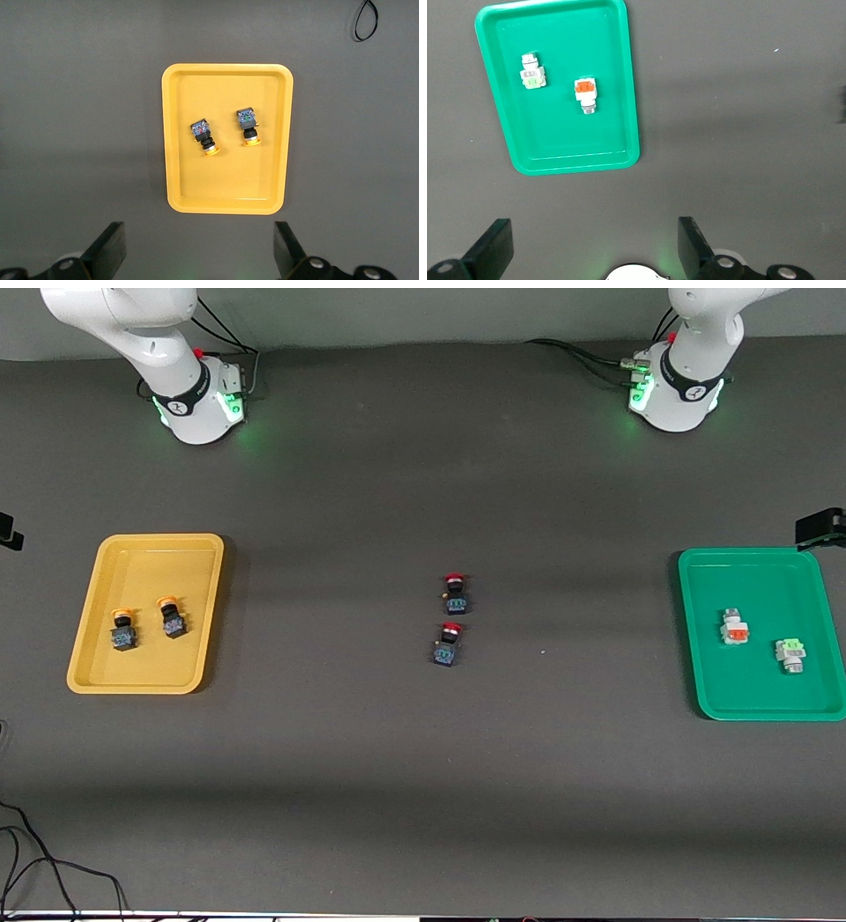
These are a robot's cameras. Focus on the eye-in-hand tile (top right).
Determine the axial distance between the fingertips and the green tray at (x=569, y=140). 43.3 cm.
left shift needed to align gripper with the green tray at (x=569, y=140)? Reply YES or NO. YES.
